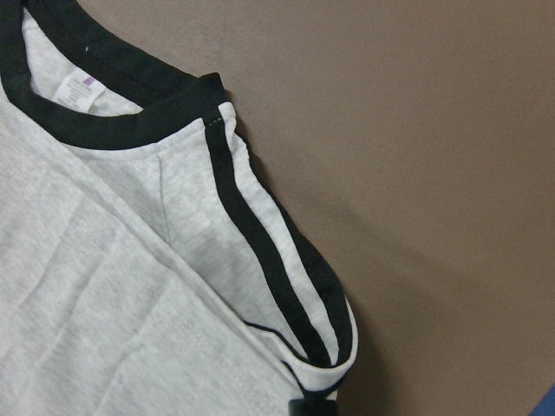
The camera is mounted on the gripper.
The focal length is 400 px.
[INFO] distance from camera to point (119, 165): 22 cm.
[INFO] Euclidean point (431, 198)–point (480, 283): 4 cm.
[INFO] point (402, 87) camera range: 20 cm.
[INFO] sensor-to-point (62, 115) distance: 23 cm.
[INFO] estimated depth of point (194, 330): 19 cm.
